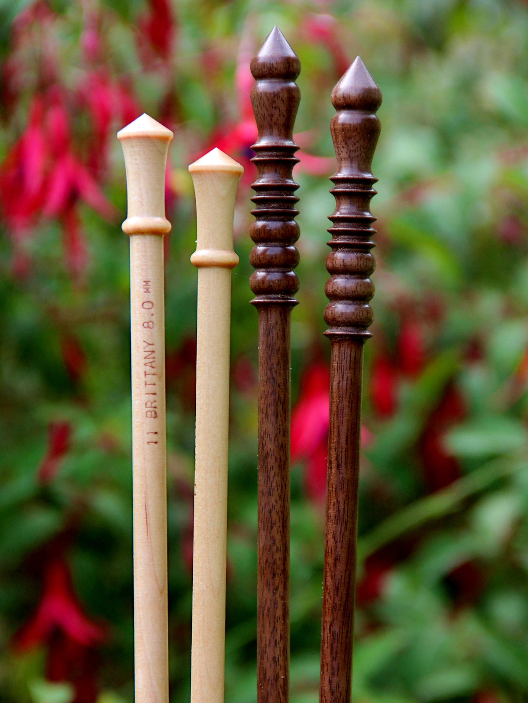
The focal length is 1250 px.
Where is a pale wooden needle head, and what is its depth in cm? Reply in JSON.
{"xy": [145, 176], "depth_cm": 30.4}
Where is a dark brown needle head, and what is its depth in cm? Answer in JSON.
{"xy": [351, 204], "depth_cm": 29.9}
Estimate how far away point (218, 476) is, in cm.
30.6
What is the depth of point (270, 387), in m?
0.304
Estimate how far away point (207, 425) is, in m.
0.306
